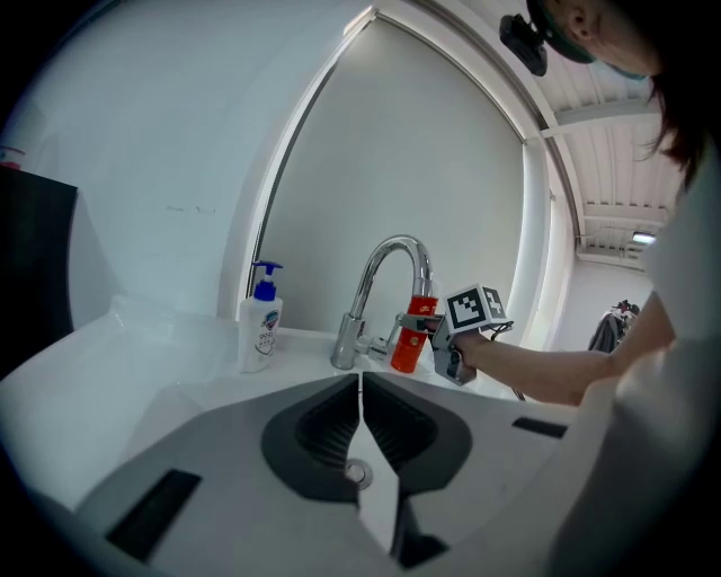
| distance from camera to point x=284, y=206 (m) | 0.406 |
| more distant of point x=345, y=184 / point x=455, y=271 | point x=455, y=271 |
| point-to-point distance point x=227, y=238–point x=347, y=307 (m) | 0.373 |
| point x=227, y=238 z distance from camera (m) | 0.255 |
